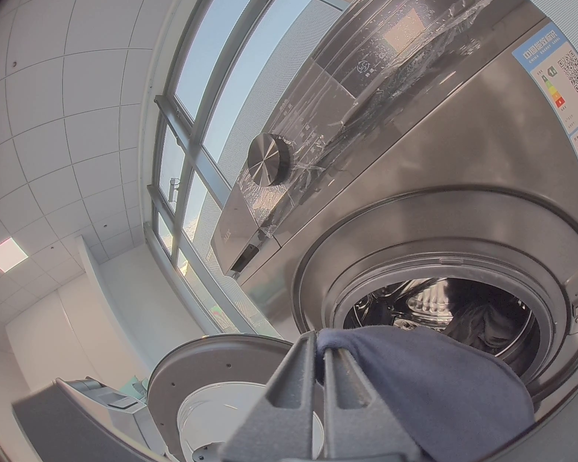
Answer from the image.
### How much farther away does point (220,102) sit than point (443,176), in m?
It's 1.177 m farther away.

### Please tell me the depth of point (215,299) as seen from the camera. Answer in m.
Estimated at 2.544 m.

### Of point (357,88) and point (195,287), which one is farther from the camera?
That's point (195,287).

